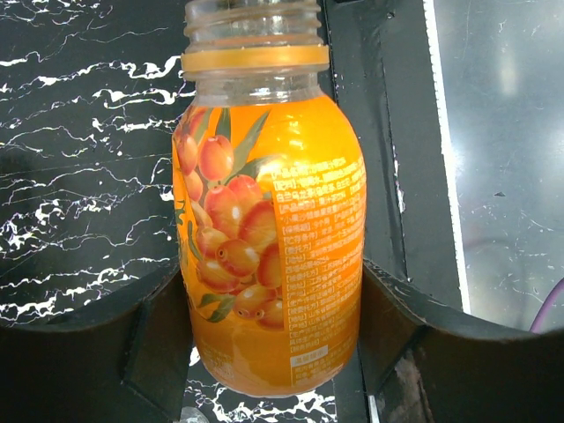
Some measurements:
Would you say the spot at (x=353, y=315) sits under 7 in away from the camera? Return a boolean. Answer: true
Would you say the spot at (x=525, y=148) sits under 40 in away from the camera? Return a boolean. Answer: true
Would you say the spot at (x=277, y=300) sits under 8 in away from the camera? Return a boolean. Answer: true
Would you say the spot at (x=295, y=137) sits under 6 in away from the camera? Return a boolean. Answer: true
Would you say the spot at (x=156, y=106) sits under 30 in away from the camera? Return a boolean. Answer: true
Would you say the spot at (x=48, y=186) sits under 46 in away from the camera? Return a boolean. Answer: true
